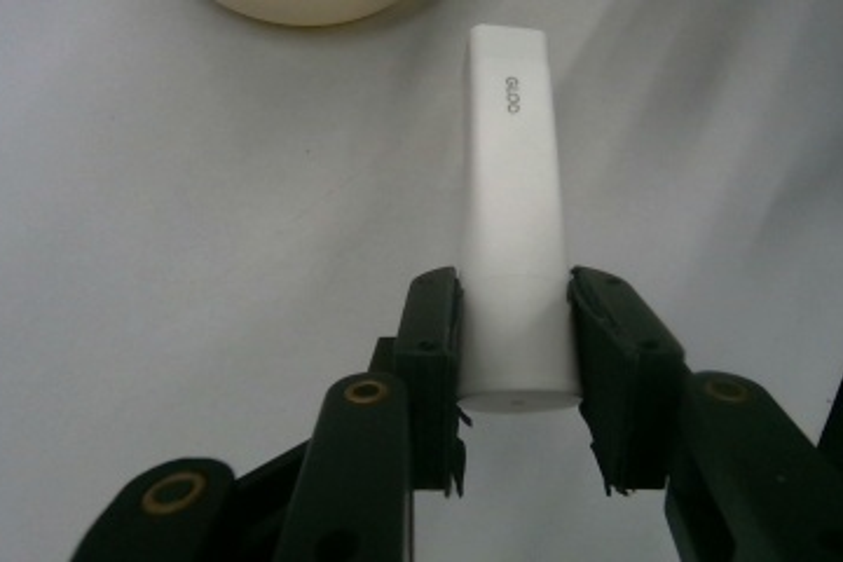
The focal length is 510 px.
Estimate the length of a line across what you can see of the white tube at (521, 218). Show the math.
Real size ≈ 1.7 cm
Edge pixels: (467, 218), (560, 218)
Size in pixels = 560 − 467 = 93 px
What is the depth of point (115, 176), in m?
0.153
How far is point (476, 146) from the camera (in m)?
0.092
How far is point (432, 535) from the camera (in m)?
0.138
